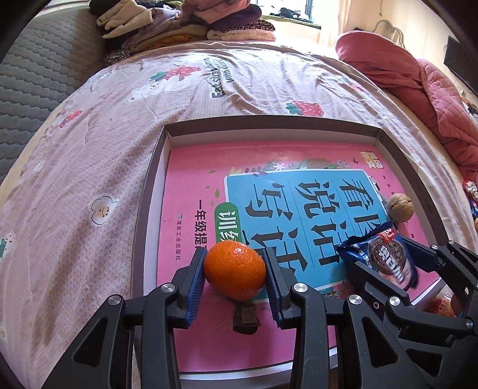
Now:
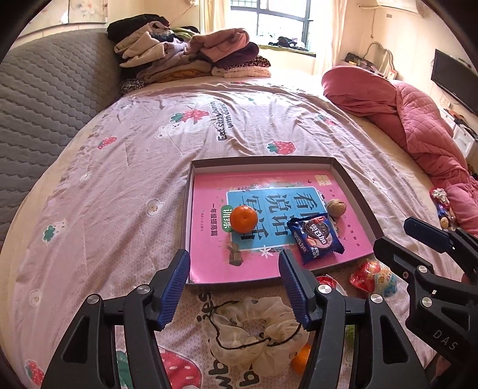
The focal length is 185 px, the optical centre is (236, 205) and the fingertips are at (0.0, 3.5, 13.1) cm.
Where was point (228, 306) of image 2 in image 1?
out of view
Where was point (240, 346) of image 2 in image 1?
out of view
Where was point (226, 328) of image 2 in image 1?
out of view
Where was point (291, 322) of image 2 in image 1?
out of view
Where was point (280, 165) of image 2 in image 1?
[310, 132]
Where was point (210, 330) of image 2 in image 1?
out of view
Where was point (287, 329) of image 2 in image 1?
out of view
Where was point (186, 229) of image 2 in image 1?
[146, 255]
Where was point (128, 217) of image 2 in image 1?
[69, 228]
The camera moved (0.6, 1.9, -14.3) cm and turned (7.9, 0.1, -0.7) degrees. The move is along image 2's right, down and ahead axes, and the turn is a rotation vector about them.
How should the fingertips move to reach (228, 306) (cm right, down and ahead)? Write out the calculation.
Same point in image 1: out of view, so can't triangulate
Depth by eye ~ 18.5 cm
Right of the camera ~ -0.9 cm
Down from the camera ~ 11.4 cm
From the fingertips = (right, down, depth) - fingertips = (-0.9, 11.4, 18.5) - (0.0, 3.5, 13.1) = (-0.9, 7.9, 5.4) cm
Would the fingertips close on that exact spot? no
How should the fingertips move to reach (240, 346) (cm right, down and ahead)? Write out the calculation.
Same point in image 1: out of view, so can't triangulate
Depth by eye ~ 13.0 cm
Right of the camera ~ 0.4 cm
Down from the camera ~ 12.7 cm
From the fingertips = (right, down, depth) - fingertips = (0.4, 12.7, 13.0) - (0.0, 3.5, 13.1) = (0.4, 9.2, -0.1) cm
Would the fingertips close on that exact spot? no
